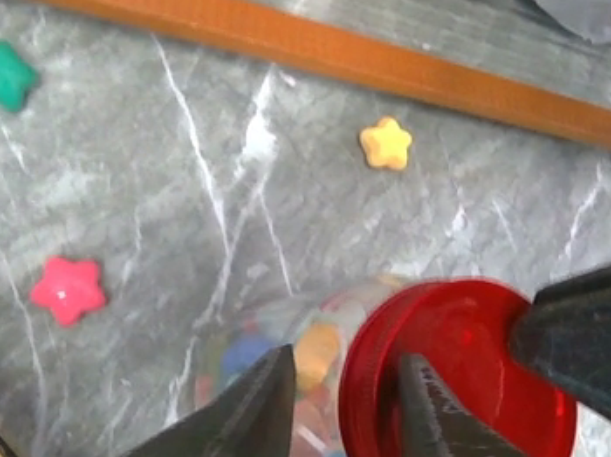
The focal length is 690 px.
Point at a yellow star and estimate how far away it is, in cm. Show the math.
Position in the image: (386, 142)
Edges: (359, 139), (410, 146)
Span in pixels = √((410 − 359)² + (146 − 139)²) = 51 px
Real span ≈ 2.2 cm
Depth = focal length × real span / span in pixels = 690 × 2.2 / 51 = 29.8 cm
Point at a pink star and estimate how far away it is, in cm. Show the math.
Position in the image: (68, 290)
Edges: (46, 268), (96, 308)
Span in pixels = √((96 − 46)² + (308 − 268)²) = 64 px
Real span ≈ 2.1 cm
Depth = focal length × real span / span in pixels = 690 × 2.1 / 64 = 22.6 cm
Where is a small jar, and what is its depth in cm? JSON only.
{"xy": [363, 452], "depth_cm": 15.1}
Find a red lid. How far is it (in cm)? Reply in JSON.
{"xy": [453, 321], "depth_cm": 16.4}
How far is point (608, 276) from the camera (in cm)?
16.9
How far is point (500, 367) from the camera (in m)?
0.168
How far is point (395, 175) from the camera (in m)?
0.314
